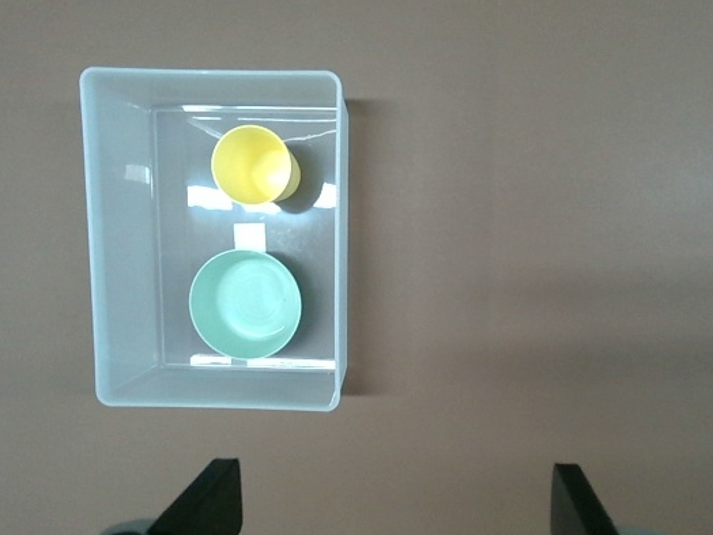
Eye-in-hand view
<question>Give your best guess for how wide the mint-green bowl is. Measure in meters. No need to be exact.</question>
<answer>0.12</answer>
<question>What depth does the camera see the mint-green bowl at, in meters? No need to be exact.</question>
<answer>0.60</answer>
